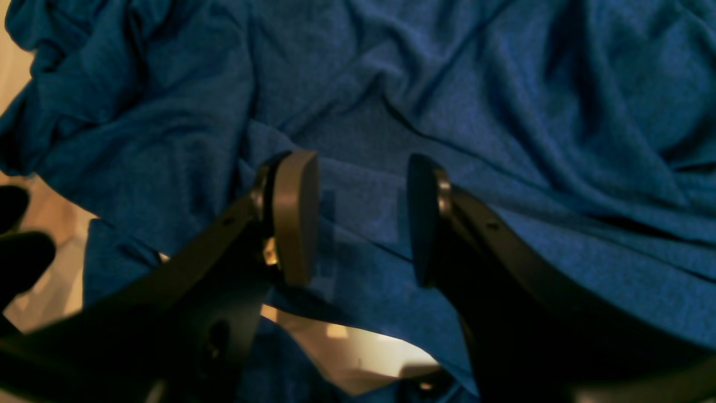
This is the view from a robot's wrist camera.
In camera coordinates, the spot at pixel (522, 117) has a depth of 15.6 cm.
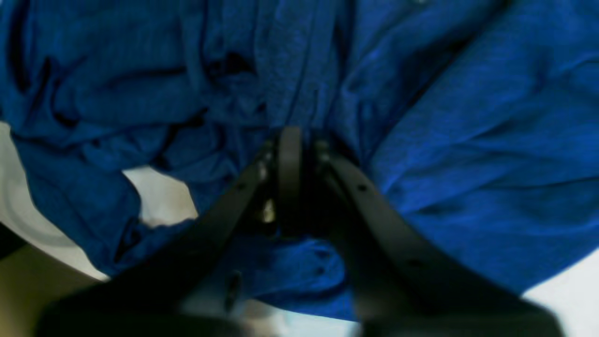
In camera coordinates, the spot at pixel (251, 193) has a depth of 8.0 cm.
